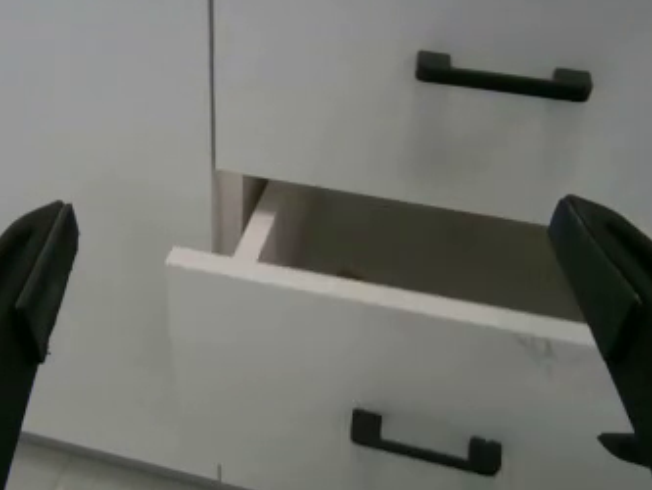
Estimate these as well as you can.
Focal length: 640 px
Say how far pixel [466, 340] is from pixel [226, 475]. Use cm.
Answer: Close to 32.3 centimeters.
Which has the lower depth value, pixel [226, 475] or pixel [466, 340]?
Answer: Looks like pixel [466, 340].
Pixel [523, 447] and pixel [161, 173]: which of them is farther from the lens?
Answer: I'd go with pixel [523, 447].
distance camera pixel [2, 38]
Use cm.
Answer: Maybe 42.9 centimeters.
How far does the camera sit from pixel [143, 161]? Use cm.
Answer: Maybe 46.8 centimeters.
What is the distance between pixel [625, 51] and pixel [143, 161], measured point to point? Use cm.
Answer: Around 31.9 centimeters, point to point.
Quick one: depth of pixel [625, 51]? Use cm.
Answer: That's 38.0 centimeters.
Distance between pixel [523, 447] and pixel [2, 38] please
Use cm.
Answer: Approximately 53.4 centimeters.
